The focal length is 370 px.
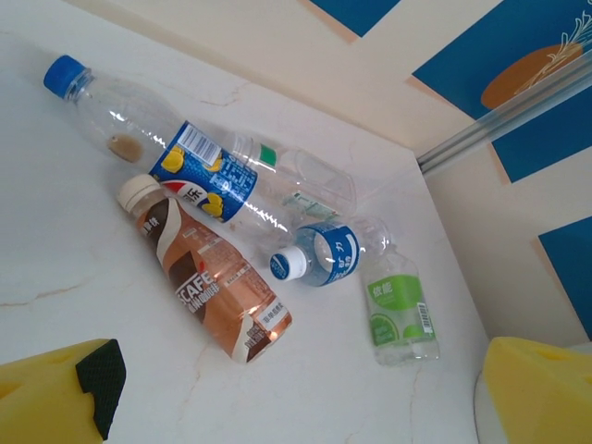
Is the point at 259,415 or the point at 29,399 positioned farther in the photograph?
the point at 259,415

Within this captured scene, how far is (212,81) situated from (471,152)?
57.0 centimetres

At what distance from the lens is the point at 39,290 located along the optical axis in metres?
0.23

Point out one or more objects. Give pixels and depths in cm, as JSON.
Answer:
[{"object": "brown-label bottle", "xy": [208, 282], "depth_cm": 25.9}]

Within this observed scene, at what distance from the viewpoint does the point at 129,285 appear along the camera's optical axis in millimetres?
269

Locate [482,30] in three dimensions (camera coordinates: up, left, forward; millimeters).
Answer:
(267, -261, 505)

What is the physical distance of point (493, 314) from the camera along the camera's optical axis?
0.70m

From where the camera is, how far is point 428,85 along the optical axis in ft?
1.94

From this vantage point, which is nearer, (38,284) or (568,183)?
(38,284)

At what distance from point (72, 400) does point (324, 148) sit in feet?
1.62

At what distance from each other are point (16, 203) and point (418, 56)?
51.6cm

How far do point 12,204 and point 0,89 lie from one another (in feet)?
0.32

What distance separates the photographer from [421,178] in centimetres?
73.6

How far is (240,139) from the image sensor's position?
34.7 cm

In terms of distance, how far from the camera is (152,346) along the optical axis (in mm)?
262

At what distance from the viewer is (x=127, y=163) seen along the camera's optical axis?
0.31m

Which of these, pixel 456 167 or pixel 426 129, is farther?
pixel 456 167

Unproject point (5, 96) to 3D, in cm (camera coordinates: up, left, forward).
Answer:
(9.3, 21.7, 26.8)
